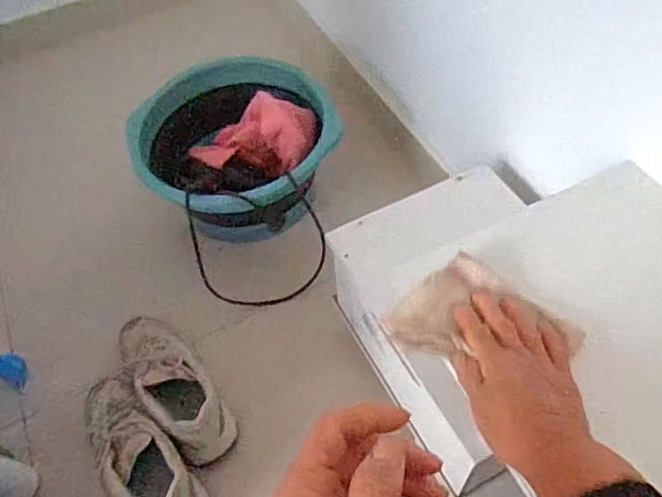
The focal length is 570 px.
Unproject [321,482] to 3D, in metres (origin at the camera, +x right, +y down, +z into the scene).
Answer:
(-0.004, 0.106, 0.257)

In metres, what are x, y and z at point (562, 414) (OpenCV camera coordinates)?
(0.173, 0.123, 0.424)

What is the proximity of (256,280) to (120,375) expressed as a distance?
252 millimetres

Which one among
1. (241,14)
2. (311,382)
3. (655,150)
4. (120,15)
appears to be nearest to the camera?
(655,150)

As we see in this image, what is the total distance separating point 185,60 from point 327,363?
34.02 inches

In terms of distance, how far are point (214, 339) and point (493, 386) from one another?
0.577 metres

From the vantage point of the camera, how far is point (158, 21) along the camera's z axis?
136.9cm

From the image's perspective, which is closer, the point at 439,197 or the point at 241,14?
the point at 439,197

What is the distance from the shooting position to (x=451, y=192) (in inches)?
30.85

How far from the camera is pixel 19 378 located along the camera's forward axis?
3.028ft

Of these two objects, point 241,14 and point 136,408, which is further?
point 241,14

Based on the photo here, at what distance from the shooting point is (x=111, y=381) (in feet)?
2.741

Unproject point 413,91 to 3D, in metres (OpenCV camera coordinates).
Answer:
(0.153, -0.289, 1.046)

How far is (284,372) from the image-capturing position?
38.77 inches

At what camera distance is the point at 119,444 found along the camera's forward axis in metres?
0.743

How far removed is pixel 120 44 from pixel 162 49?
10.5 centimetres

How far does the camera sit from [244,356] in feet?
3.128

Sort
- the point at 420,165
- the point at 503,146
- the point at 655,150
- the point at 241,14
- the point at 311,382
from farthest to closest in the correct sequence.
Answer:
the point at 241,14
the point at 420,165
the point at 311,382
the point at 503,146
the point at 655,150

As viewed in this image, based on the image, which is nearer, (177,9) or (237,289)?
(237,289)

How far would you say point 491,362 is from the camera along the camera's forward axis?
0.454 meters

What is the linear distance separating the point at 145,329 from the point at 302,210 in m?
0.317

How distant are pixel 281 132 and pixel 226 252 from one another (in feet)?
0.811

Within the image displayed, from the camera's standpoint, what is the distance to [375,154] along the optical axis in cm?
113.0
